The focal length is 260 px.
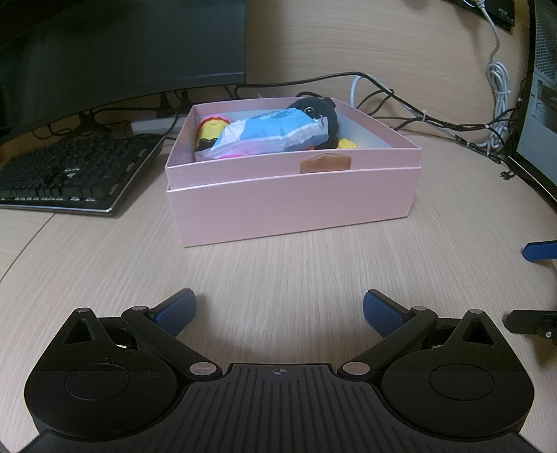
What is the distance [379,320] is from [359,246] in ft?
0.29

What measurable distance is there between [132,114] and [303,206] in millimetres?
438

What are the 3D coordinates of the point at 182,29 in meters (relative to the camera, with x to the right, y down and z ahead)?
(-0.131, -0.269, 0.255)

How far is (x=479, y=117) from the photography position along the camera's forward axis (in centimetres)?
39.1

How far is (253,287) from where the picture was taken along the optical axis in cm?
16.5

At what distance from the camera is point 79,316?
0.07 metres

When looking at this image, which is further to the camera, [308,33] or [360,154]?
[308,33]

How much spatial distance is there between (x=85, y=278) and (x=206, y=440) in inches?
7.33

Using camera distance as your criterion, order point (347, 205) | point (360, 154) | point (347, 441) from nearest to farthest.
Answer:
point (347, 441) → point (360, 154) → point (347, 205)

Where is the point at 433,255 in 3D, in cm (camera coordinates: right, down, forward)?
(12.5, 2.1, 18.6)

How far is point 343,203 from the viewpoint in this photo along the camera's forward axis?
195 mm

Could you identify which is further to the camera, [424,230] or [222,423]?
[424,230]

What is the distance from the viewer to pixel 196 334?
0.14 metres

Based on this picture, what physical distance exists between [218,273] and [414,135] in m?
0.44

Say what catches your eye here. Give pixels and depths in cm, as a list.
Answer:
- desk (279, 272): 17.5 cm
- pink box (292, 206): 18.6 cm

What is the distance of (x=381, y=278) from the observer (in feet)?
0.56

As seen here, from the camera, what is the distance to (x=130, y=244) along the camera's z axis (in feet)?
0.63

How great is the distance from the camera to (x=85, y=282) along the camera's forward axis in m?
0.16
